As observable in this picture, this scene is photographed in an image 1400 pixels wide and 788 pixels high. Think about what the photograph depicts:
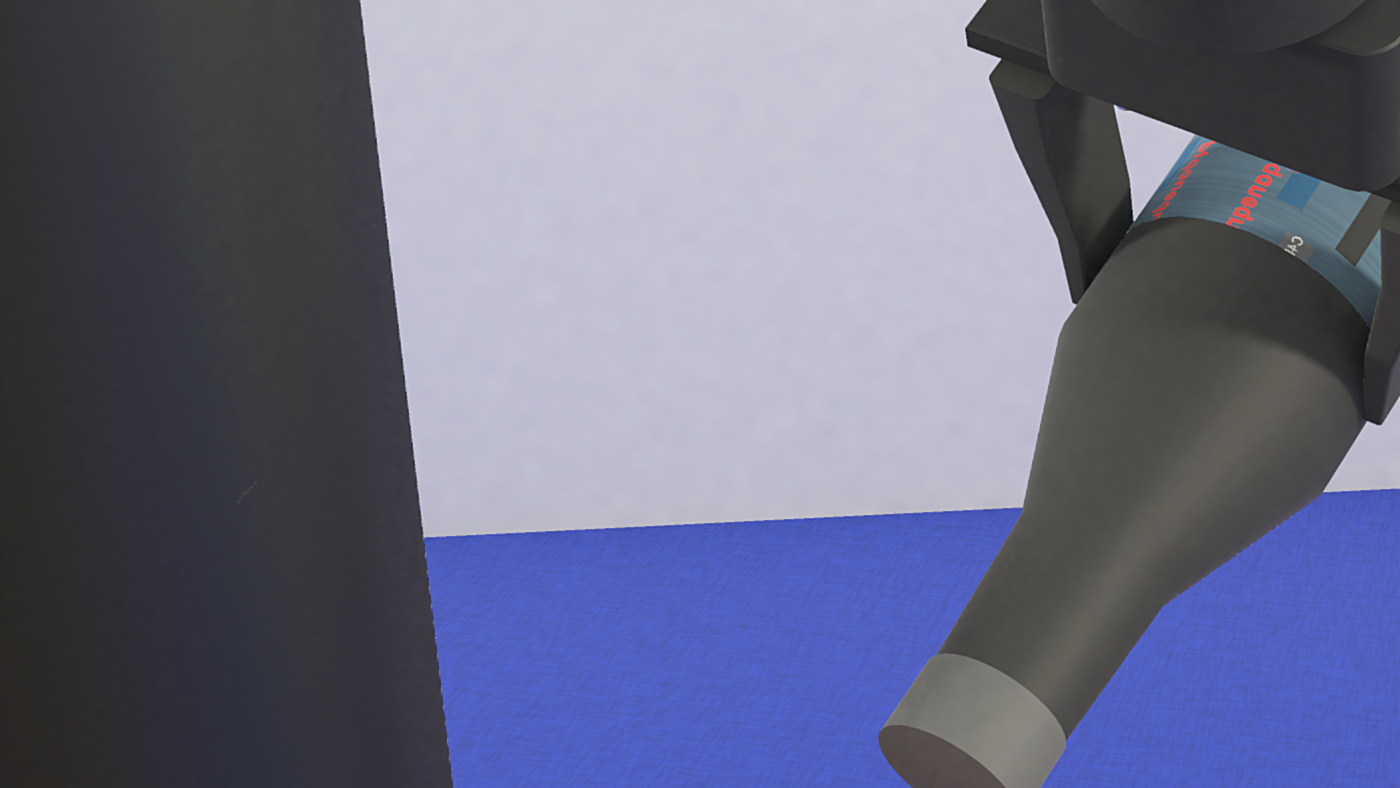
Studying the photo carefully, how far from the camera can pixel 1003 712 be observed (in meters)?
0.538

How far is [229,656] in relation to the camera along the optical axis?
186 mm

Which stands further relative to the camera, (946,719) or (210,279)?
(946,719)

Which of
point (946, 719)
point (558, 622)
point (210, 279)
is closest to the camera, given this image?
point (210, 279)

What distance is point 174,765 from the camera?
18.8 centimetres

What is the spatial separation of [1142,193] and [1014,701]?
230.5cm

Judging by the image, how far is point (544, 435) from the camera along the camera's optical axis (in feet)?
9.395

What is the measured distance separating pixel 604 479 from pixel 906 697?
92.07 inches

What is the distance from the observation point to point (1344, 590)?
2.713 metres

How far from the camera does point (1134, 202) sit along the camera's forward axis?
280.6 centimetres

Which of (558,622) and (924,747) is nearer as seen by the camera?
(924,747)

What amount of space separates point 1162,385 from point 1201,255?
2.9 centimetres

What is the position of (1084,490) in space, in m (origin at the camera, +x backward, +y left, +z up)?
(-0.559, -0.072, -0.018)

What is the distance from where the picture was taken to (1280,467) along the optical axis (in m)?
0.564

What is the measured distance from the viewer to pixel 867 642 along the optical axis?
2.647 m

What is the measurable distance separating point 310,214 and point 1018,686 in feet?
1.228

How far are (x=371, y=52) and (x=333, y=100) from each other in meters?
2.571

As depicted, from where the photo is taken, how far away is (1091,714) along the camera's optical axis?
2.505 m

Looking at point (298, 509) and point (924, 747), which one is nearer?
point (298, 509)

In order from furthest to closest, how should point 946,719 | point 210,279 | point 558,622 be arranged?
1. point 558,622
2. point 946,719
3. point 210,279

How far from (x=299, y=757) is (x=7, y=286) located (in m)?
0.038

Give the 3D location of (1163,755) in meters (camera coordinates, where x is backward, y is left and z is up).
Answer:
(-2.434, -0.377, -0.294)

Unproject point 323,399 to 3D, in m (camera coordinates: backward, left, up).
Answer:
(-0.185, 0.023, 0.000)
